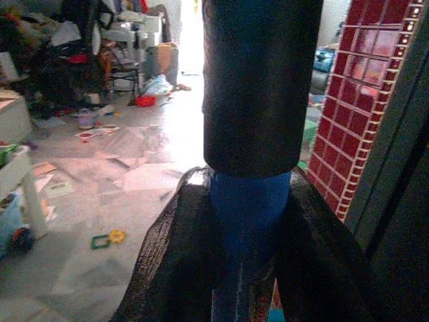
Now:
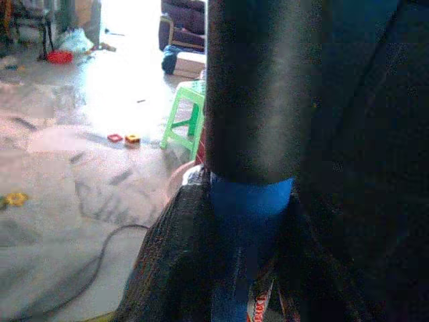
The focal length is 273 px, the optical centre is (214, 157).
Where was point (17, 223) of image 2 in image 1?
[118, 260]
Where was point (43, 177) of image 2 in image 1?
[138, 215]
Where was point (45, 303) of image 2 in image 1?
out of view
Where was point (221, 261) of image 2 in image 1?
on the gripper
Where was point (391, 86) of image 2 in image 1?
out of view
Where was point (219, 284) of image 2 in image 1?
on the gripper
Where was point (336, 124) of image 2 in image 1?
out of view
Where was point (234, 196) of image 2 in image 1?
on the gripper
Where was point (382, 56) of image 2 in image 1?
out of view
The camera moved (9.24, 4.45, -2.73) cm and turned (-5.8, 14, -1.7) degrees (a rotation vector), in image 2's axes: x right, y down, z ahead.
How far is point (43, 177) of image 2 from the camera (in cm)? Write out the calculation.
Same point in image 1: (138, 215)
Lens distortion: small
Corrected for the turn = (138, 215) rotated by (5.8, -14, 1.7) degrees = (60, 188)
Disparity in x = 60 - 43 = 17 px
Pixels from centre = 60 - 214 = -154 px
Depth = (focal length * move right - pixels from centre * move ahead) / disparity = (273 * 9.24 - (-154) * (-2.73)) / 17 = (2522.52 - 420.42) / 17 = 2102.1 / 17 = 123.7 cm
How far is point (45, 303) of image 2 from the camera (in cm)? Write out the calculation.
Same point in image 1: out of view, so can't triangulate
Depth by eye ~ 81.3 cm
